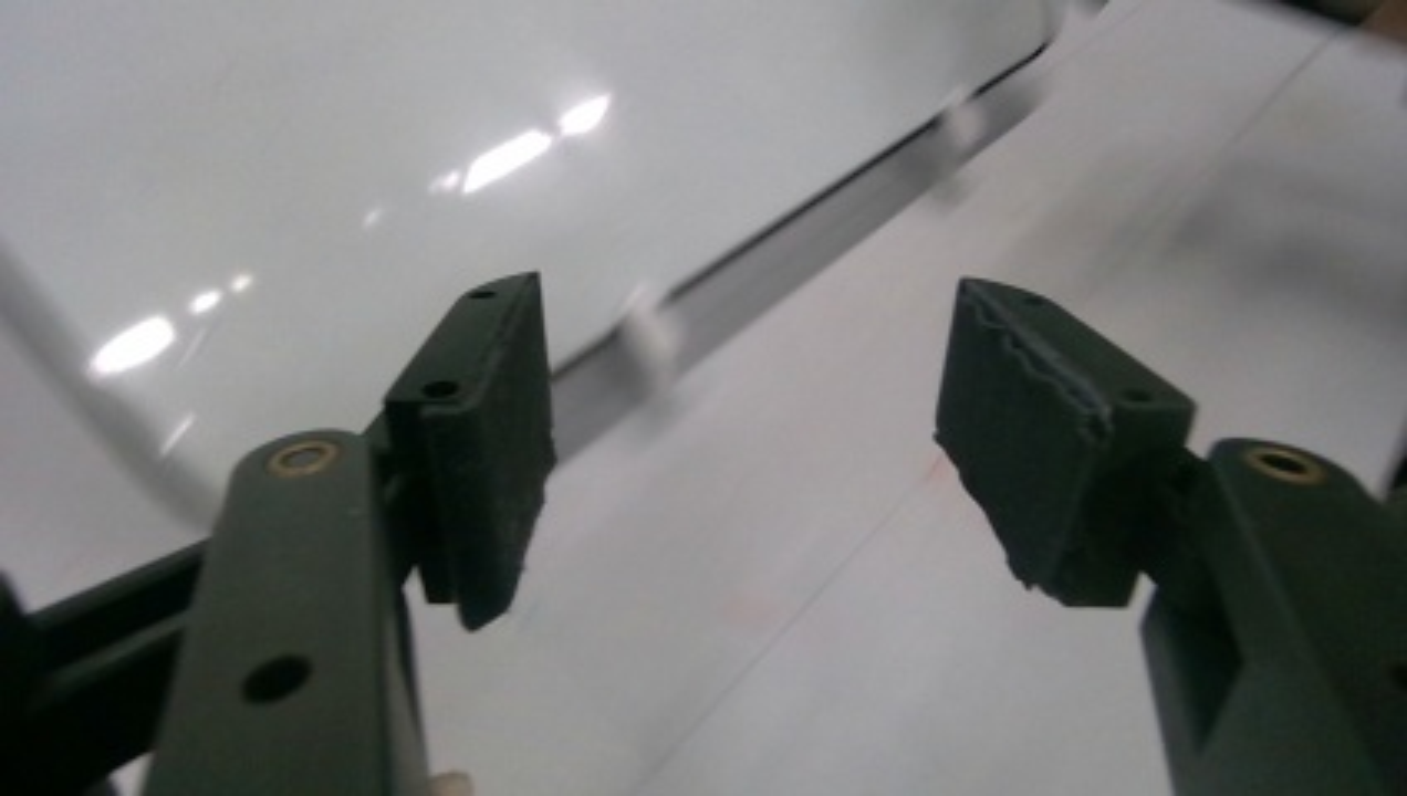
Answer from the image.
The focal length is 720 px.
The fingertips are 0.105 meters off the work surface.
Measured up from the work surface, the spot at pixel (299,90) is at 0.088 meters.
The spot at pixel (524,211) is 0.057 meters above the work surface.
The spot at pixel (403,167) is 0.072 meters above the work surface.
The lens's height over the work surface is 0.189 meters.
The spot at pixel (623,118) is 0.064 meters above the work surface.
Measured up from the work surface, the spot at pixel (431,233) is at 0.061 meters.
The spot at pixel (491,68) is 0.081 meters above the work surface.
